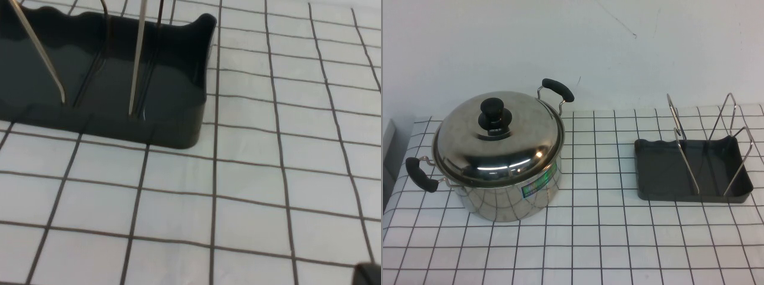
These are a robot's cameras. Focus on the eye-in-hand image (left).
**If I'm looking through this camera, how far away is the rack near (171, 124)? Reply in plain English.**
I'd say 353 millimeters.

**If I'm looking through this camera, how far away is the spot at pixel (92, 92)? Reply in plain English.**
I'd say 408 millimeters.

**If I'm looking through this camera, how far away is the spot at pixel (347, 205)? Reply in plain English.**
I'd say 346 millimeters.

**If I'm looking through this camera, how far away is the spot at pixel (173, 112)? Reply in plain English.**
I'd say 397 millimeters.

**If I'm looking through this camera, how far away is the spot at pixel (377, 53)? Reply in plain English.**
I'd say 512 millimeters.

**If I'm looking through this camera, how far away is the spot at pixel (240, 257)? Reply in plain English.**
I'd say 302 millimeters.

